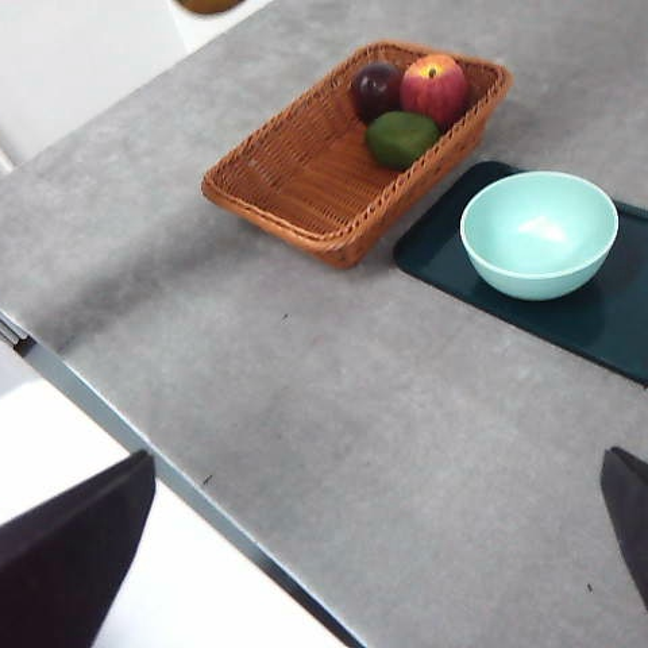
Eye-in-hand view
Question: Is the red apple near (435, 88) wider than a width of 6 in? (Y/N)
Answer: N

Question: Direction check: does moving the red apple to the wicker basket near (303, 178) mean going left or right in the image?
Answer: left

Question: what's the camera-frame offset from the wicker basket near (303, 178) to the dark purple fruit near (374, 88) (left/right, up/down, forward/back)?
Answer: 3.0 in to the right, 3.5 in up and 0.8 in back

